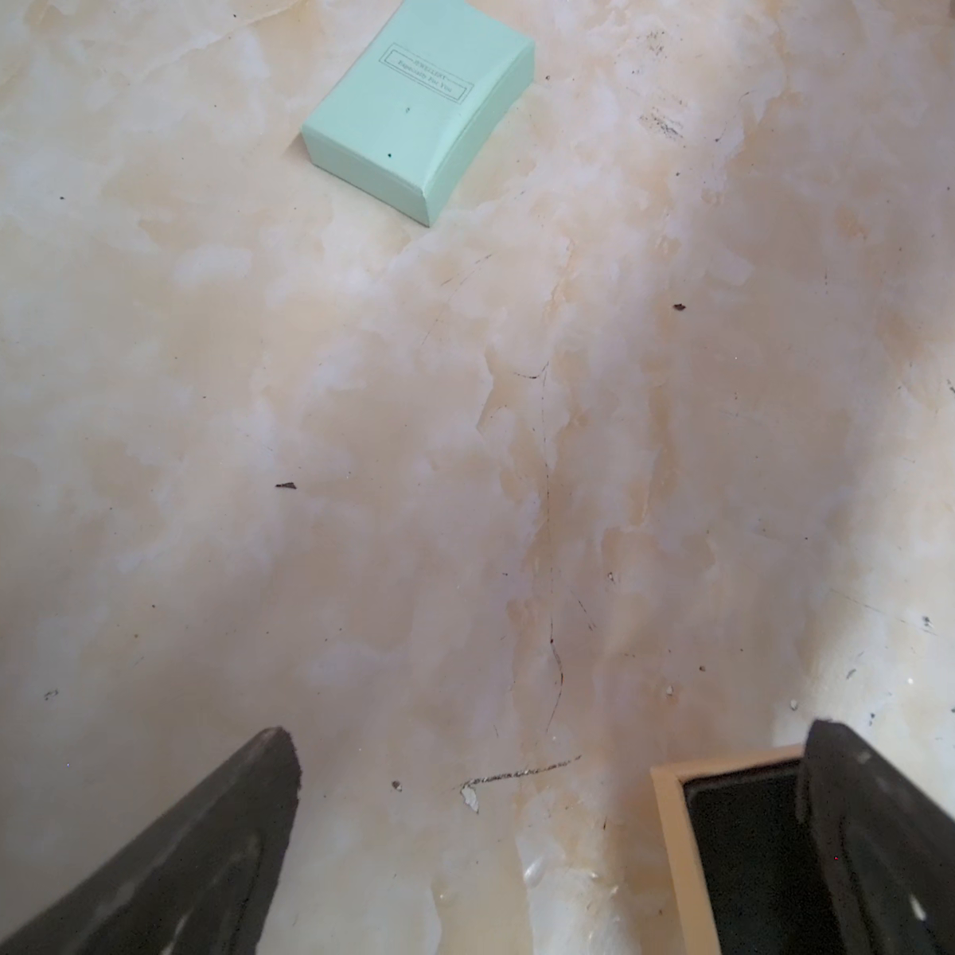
What is the full left/right, up/down, forward/back move of the jaws toward the mint green box at [399, 127]?
[A] right by 5.2 cm, then down by 10.0 cm, then forward by 15.5 cm
[B] left by 5.2 cm, then down by 10.0 cm, then forward by 15.5 cm
[C] right by 5.2 cm, then up by 10.0 cm, then forward by 15.5 cm
[D] left by 5.2 cm, then up by 10.0 cm, then forward by 15.5 cm
[D]
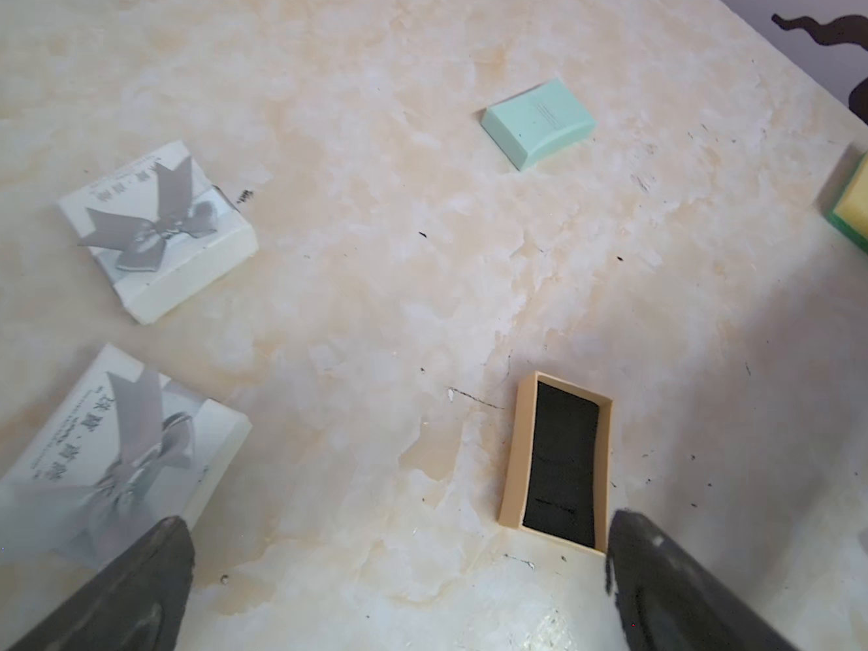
What is the full left/right, up/down, forward/back move of the jaws toward the white ribboned box at [131, 196]?
[A] left by 14.4 cm, then down by 2.5 cm, then forward by 17.4 cm
[B] right by 14.4 cm, then up by 2.5 cm, then forward by 17.4 cm
[C] left by 14.4 cm, then up by 2.5 cm, then forward by 17.4 cm
[D] right by 14.4 cm, then down by 2.5 cm, then forward by 17.4 cm
[C]
